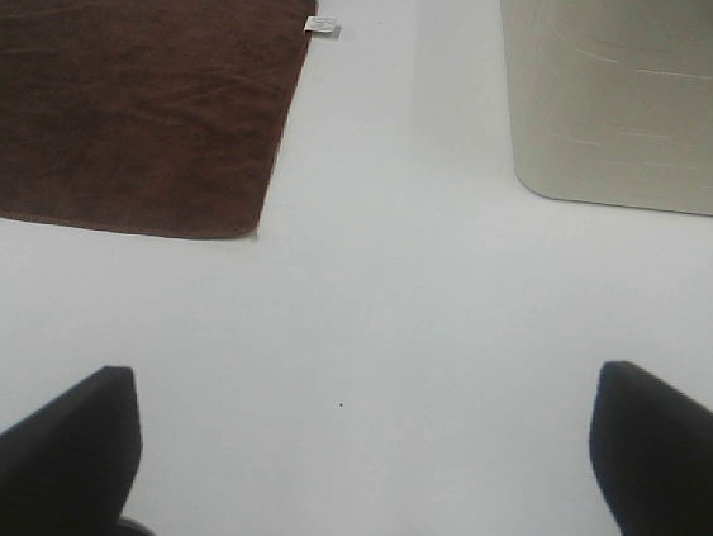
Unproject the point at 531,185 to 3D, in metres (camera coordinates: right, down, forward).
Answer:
(0.135, -0.064, 0.486)

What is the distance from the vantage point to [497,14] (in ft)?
2.11

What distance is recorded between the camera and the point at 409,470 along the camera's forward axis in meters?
0.36

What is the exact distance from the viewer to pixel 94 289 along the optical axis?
16.60 inches

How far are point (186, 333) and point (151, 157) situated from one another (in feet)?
0.54

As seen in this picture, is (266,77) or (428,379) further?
(266,77)

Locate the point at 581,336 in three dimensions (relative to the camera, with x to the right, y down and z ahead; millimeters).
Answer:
(147, 44, 415)

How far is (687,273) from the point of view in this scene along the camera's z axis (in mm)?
451

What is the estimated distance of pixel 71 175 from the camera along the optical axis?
1.572 feet

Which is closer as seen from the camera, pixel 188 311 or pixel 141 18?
pixel 188 311

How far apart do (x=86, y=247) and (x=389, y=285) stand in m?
0.21

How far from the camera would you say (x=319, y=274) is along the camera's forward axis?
43.6 cm

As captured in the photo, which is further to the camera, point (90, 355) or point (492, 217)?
point (492, 217)

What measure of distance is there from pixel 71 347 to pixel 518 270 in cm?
29.7

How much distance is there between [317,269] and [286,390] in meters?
0.09

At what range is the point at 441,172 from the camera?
501 millimetres

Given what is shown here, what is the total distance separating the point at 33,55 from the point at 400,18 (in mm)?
343

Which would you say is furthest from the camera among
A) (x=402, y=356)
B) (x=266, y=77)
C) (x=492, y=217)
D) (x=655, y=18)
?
(x=266, y=77)

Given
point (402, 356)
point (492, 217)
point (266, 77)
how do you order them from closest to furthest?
point (402, 356), point (492, 217), point (266, 77)

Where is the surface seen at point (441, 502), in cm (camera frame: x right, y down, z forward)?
(4.6, 12.7, 34.9)

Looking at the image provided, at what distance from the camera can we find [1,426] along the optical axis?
36.5 centimetres

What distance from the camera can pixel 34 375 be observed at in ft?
1.26

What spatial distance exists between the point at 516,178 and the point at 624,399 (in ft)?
1.36
